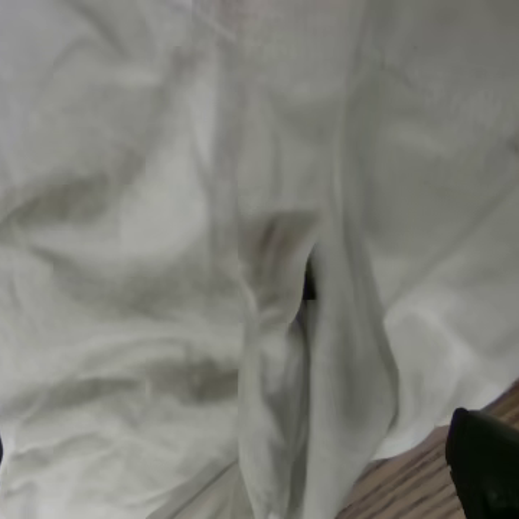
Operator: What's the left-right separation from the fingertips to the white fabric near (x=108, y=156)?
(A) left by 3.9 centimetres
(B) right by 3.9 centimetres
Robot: A
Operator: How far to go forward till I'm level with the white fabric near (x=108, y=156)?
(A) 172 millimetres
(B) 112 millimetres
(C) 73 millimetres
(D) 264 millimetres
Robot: C
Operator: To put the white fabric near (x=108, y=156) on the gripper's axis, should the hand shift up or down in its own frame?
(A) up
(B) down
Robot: A
